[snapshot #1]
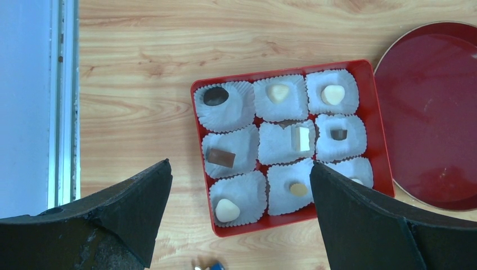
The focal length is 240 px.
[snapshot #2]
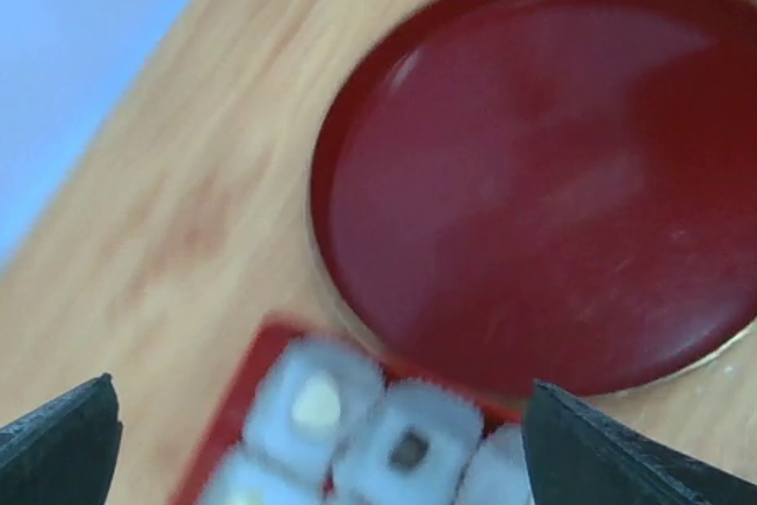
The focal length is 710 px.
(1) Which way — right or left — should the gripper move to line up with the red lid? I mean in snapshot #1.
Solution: Right.
